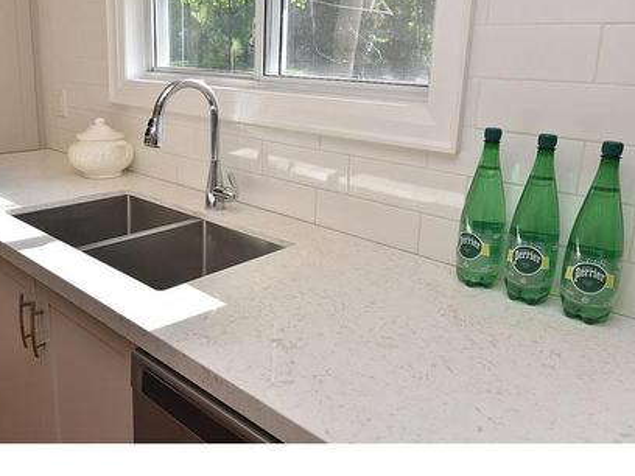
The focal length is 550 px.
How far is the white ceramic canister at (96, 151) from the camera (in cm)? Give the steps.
Opposite edges: (76, 134), (123, 172)
Actual size: about 20.1 cm
Size in the image = sqrt((123 - 76)^2 + (172 - 134)^2) = 60 px
Distance from the camera = focal length * actual size / size in the image = 550 * 20.1 / 60 = 184.2 cm
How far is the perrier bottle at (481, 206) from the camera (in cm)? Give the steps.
Opposite edges: (494, 127), (475, 286)
Actual size: about 29.5 cm
Size in the image = sqrt((494 - 475)^2 + (286 - 127)^2) = 160 px
Distance from the camera = focal length * actual size / size in the image = 550 * 29.5 / 160 = 101.4 cm
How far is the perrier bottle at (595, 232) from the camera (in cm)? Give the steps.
Opposite edges: (609, 141), (585, 323)
Actual size: about 29.3 cm
Size in the image = sqrt((609 - 585)^2 + (323 - 141)^2) = 184 px
Distance from the camera = focal length * actual size / size in the image = 550 * 29.3 / 184 = 87.6 cm
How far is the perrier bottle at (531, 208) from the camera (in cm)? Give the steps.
Opposite edges: (545, 133), (526, 303)
Actual size: about 29.5 cm
Size in the image = sqrt((545 - 526)^2 + (303 - 133)^2) = 171 px
Distance from the camera = focal length * actual size / size in the image = 550 * 29.5 / 171 = 94.9 cm
